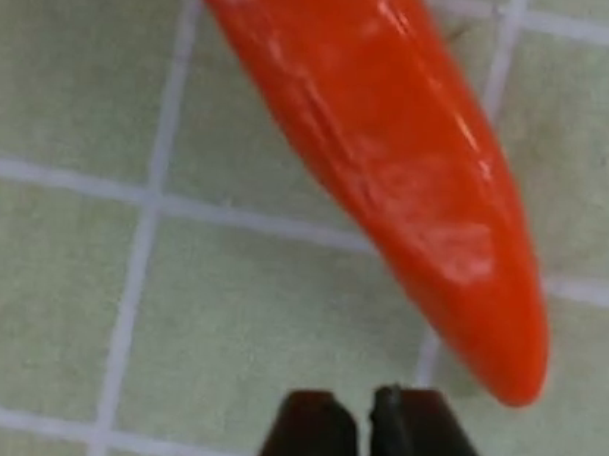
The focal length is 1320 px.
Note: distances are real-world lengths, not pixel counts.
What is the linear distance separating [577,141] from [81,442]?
0.298ft

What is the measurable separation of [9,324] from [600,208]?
0.306ft

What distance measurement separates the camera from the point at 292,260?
0.676ft

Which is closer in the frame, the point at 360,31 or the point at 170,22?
the point at 360,31

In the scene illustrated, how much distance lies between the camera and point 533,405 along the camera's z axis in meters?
0.213

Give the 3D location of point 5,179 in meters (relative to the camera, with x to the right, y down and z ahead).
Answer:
(-0.045, -0.007, 0.201)

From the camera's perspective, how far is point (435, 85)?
0.597ft

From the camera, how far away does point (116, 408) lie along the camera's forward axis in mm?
211

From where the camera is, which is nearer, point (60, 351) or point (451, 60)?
point (451, 60)

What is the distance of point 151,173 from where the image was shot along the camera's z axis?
0.202 m

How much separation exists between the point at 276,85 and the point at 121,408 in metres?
0.063

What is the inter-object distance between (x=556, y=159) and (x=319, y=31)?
48mm

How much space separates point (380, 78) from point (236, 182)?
3.4 centimetres

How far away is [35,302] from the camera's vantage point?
8.12 inches

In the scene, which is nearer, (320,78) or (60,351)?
(320,78)

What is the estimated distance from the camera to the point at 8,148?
200 millimetres

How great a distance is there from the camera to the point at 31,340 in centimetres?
20.8

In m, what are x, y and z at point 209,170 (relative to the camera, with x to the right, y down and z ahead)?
(-0.015, -0.009, 0.202)

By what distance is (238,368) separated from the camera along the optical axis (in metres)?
0.210

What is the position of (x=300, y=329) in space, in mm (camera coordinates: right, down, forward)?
(-1, 16, 209)

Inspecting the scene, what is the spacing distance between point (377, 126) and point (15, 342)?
0.069m
